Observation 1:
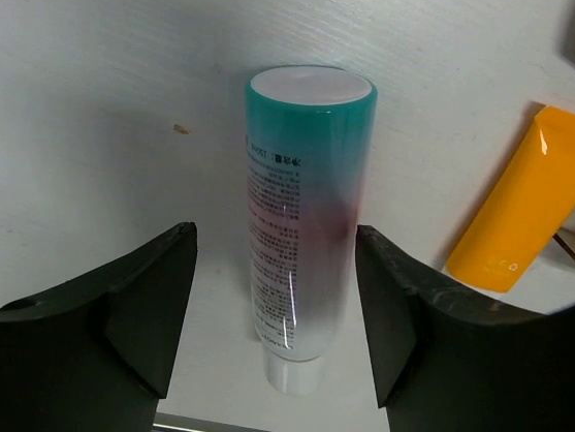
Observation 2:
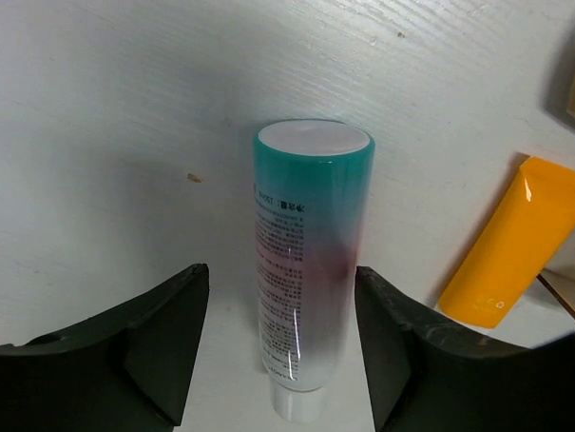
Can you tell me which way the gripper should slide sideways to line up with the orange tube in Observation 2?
right
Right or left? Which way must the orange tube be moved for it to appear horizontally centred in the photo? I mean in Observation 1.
left
